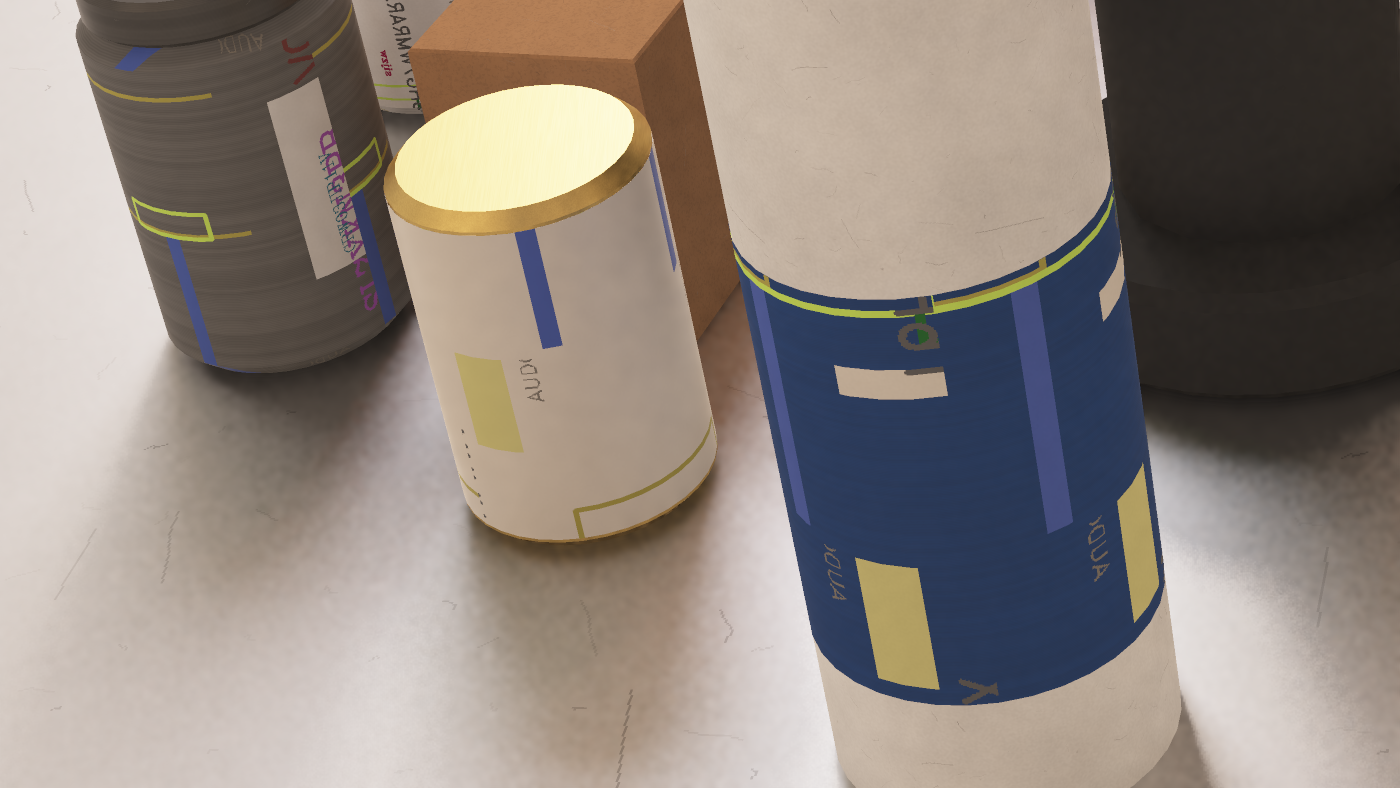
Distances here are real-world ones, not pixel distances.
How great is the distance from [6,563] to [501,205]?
0.206m

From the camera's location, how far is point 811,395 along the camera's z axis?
0.804 meters

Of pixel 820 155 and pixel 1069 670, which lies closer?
pixel 820 155

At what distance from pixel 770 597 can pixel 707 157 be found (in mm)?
165

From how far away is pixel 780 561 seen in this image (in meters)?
0.968

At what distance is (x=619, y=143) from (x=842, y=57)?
21.2 cm

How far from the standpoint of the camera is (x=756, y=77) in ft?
2.485

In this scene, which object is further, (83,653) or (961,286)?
(83,653)

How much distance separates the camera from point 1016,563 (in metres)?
0.816

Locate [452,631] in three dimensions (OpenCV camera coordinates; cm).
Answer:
(-6.7, 6.5, 96.8)

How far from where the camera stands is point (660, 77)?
1.028 m

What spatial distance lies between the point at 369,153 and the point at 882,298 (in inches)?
13.13

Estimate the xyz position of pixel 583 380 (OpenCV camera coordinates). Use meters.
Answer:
(-0.031, -0.004, 0.957)

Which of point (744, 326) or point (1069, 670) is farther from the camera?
point (744, 326)

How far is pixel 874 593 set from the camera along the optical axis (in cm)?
82.9

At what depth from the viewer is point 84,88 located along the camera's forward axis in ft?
4.201

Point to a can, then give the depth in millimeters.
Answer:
(553, 312), 944 millimeters

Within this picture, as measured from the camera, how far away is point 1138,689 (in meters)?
0.855
